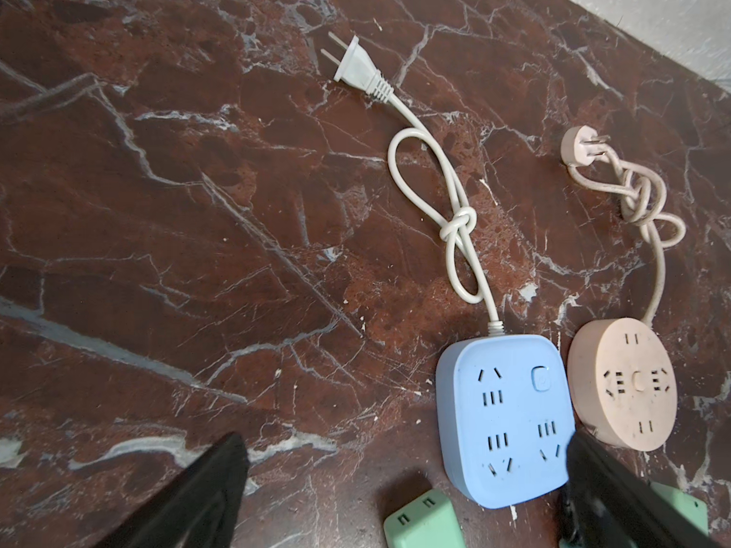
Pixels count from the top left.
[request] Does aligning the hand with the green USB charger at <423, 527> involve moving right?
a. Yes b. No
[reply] a. Yes
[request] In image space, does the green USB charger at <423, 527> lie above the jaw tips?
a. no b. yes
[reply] a. no
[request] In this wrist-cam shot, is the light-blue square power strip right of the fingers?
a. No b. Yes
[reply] b. Yes
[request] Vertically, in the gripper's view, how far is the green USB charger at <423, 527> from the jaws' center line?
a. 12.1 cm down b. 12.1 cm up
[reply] a. 12.1 cm down
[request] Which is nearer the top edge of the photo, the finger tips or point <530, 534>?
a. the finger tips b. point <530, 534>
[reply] a. the finger tips
